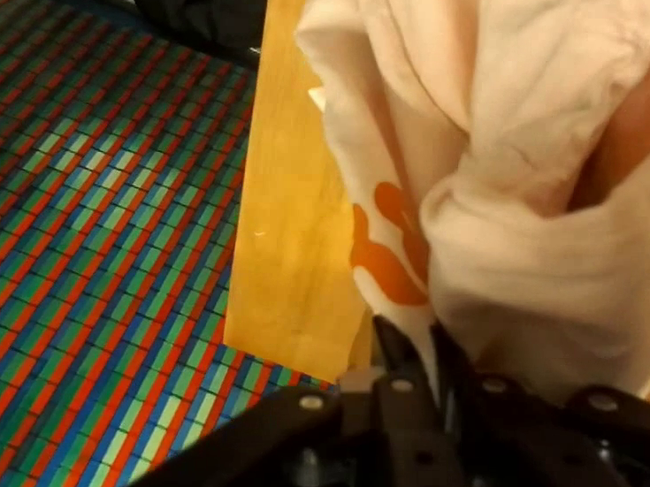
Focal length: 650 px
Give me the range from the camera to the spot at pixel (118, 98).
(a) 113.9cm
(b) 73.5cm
a
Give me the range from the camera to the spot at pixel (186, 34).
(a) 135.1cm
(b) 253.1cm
a
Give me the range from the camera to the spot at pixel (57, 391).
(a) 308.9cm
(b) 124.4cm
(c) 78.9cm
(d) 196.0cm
c
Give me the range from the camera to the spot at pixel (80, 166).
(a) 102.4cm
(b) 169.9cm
a
